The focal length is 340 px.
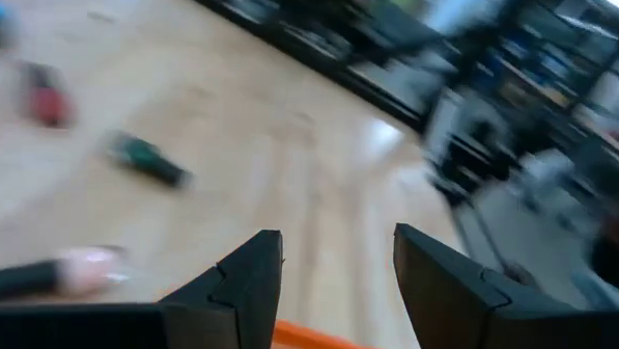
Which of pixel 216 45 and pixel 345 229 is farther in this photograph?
pixel 216 45

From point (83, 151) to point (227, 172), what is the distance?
0.375 ft

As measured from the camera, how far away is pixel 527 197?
356.4cm

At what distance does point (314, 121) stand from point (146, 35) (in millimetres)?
244

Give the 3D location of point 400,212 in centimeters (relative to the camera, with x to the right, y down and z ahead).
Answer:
(11.6, 4.8, 42.6)

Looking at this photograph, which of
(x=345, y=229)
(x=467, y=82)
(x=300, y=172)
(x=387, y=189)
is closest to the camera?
(x=345, y=229)

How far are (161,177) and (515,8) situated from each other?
625 millimetres

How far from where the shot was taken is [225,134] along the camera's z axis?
1.161 feet

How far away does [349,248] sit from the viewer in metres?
0.32

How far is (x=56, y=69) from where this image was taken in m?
0.29

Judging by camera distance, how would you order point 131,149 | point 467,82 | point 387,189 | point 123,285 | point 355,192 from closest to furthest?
point 123,285 → point 131,149 → point 355,192 → point 387,189 → point 467,82

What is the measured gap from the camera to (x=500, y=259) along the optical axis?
7.734 feet

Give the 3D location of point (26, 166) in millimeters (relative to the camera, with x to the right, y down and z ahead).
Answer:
(-183, -5, 213)

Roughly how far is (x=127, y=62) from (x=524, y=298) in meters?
0.40

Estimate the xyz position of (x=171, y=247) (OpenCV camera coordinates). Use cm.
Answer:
(-9.4, 5.0, 22.7)

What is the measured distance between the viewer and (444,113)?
656 millimetres

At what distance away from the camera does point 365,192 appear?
1.372 ft

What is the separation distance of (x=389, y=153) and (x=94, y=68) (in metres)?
0.41

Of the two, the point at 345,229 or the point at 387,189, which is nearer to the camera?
the point at 345,229

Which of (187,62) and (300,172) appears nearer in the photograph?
(300,172)

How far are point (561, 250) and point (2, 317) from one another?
13.021 feet

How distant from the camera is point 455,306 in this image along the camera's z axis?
0.07 meters

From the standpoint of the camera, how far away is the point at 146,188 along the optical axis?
9.87 inches
